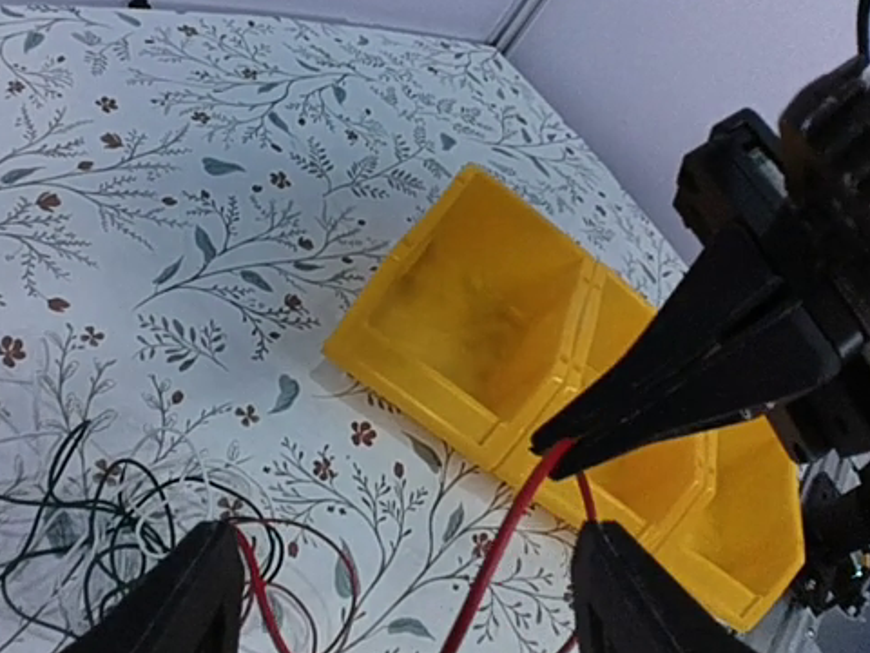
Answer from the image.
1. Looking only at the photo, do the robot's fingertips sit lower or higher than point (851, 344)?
lower
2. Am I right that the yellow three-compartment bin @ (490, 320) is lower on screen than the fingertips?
no
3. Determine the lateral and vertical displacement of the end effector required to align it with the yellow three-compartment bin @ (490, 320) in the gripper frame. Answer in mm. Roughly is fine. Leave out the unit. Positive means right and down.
[62, 163]
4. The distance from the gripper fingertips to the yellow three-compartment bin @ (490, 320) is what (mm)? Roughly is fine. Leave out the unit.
369
